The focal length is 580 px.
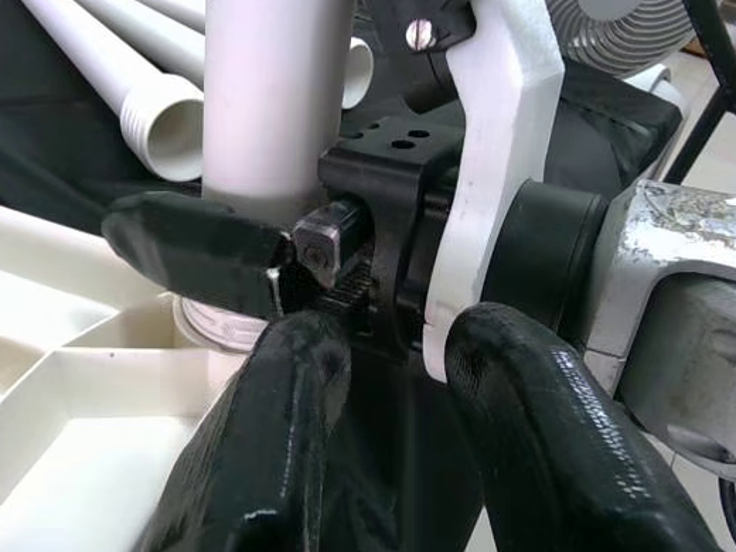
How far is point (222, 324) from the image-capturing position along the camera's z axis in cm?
14.3

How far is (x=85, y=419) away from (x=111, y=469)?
0.018 meters

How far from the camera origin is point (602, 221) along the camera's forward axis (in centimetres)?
11.4

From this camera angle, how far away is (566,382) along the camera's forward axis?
69mm

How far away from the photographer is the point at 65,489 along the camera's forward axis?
134 mm

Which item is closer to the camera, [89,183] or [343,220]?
[343,220]

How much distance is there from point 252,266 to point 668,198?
79mm

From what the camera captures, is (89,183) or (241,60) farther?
(89,183)

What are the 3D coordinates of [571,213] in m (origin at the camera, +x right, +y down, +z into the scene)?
(0.039, -0.012, 0.114)

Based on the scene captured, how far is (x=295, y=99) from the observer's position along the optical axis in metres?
0.122

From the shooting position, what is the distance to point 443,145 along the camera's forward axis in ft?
0.389

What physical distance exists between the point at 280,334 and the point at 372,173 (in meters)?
0.044

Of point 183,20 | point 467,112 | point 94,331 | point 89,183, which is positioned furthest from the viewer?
point 183,20

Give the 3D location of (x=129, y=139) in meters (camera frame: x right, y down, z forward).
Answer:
(-0.109, -0.063, 0.264)

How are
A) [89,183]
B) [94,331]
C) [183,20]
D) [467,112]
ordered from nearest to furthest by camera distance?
1. [467,112]
2. [94,331]
3. [89,183]
4. [183,20]

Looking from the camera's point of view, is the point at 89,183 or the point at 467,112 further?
the point at 89,183

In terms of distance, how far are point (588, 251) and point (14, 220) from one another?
0.557ft

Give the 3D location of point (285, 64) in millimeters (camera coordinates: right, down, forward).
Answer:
(-17, -43, 118)

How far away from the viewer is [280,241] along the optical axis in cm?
11.4

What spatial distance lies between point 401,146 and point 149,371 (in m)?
0.086

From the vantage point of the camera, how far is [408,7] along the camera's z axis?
99mm

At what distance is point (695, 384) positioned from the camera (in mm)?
99

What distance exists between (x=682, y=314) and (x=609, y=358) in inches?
0.60
